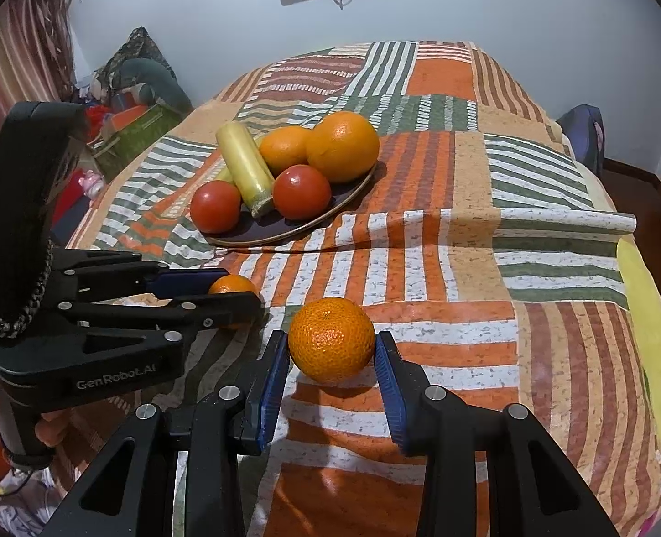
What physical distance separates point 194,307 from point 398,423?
103mm

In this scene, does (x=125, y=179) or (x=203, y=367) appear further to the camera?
(x=125, y=179)

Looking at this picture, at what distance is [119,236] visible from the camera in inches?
11.31

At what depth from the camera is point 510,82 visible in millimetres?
377

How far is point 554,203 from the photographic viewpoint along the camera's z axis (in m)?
0.186

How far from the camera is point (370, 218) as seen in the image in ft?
0.615

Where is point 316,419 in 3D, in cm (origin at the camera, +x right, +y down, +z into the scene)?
(-0.7, 7.1, 12.0)

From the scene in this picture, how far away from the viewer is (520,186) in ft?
0.673

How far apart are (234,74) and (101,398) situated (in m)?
1.590

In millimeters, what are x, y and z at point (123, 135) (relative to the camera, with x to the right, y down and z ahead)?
(-1052, -683, 1030)

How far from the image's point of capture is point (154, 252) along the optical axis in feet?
0.876

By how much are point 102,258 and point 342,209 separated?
0.180 metres

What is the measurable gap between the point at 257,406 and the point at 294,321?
0.050 metres

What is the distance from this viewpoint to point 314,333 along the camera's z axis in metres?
0.109

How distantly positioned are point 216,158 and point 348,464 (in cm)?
44.4

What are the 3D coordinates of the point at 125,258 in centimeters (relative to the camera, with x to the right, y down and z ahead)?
(-13.1, -0.7, 14.6)

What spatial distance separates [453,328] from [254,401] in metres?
0.108

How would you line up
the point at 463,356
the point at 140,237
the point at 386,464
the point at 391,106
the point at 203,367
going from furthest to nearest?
the point at 391,106 → the point at 140,237 → the point at 203,367 → the point at 463,356 → the point at 386,464

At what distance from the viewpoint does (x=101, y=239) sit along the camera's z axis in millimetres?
330

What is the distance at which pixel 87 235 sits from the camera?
332 millimetres

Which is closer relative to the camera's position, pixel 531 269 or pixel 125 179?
pixel 531 269

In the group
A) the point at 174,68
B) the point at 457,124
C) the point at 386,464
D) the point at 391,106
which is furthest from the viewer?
the point at 174,68
